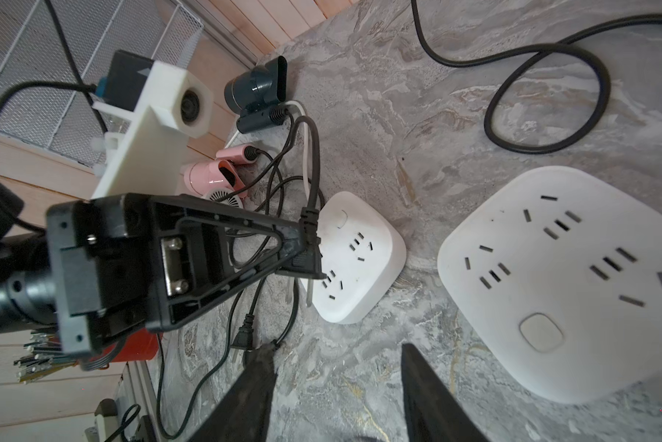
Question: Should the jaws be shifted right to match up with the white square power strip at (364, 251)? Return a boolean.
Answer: True

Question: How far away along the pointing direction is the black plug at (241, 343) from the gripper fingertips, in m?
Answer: 0.145 metres

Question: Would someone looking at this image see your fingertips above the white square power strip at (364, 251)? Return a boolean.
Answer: False

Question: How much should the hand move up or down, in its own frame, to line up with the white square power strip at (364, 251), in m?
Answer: Down: 0.030 metres

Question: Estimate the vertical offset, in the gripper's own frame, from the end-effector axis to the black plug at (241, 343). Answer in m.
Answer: Down: 0.177 metres

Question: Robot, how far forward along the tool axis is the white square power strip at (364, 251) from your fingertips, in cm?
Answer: 11.5 centimetres

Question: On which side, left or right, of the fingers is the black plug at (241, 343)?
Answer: Left

